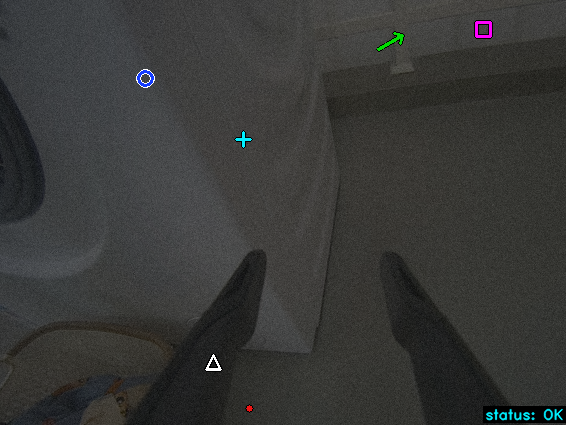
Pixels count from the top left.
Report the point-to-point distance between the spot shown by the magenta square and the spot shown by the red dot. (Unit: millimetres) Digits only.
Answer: 1279
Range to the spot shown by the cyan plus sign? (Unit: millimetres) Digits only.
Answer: 253
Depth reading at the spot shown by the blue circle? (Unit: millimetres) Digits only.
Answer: 173
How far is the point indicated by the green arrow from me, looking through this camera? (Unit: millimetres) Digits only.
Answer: 914
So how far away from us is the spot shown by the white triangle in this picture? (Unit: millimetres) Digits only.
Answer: 67
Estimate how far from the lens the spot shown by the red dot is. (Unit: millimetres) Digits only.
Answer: 404
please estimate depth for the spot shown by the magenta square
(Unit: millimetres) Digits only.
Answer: 936
